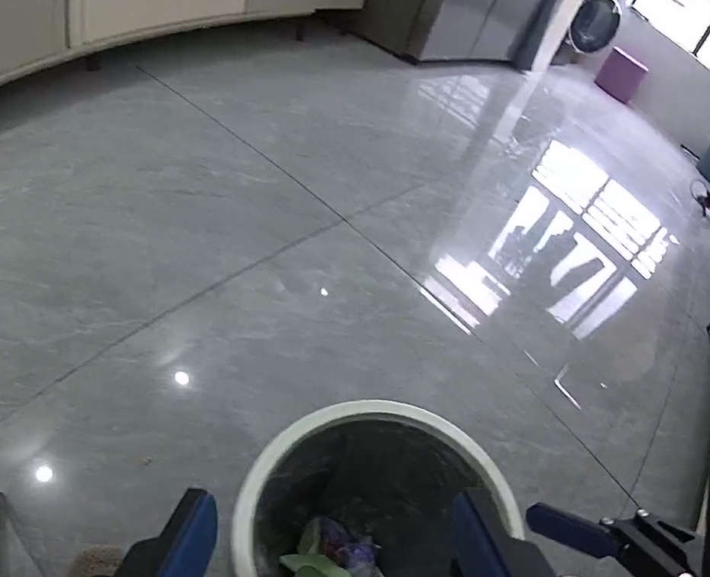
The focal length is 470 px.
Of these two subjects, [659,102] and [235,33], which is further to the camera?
[659,102]

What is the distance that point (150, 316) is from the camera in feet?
2.30

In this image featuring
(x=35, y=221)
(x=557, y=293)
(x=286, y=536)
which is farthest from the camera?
(x=557, y=293)

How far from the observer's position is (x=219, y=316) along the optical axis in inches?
29.07

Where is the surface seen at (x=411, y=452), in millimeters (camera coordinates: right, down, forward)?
(56, 156, 432)

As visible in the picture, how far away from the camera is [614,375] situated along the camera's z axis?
942mm

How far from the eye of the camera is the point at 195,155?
3.276ft

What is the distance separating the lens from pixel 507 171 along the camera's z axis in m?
1.38

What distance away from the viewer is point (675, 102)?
2.75 meters

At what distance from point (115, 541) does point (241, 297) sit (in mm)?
438

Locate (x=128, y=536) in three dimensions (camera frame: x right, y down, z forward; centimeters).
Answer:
(-28.7, 30.0, 47.8)

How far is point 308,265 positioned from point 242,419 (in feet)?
1.09

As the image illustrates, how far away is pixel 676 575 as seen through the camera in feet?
0.49

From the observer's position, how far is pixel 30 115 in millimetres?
979

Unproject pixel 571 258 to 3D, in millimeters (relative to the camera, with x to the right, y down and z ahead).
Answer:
(583, -99, 1181)

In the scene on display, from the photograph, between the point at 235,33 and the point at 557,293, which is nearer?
the point at 557,293

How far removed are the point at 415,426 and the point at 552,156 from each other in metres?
1.52

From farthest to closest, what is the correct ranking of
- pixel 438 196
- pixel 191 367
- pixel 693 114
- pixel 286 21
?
1. pixel 693 114
2. pixel 286 21
3. pixel 438 196
4. pixel 191 367

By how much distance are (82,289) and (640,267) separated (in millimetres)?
1501

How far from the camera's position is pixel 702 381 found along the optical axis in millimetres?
1071

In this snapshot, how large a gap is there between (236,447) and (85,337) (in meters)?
0.30

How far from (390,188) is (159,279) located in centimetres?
59.2

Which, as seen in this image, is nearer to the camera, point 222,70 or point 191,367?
point 191,367
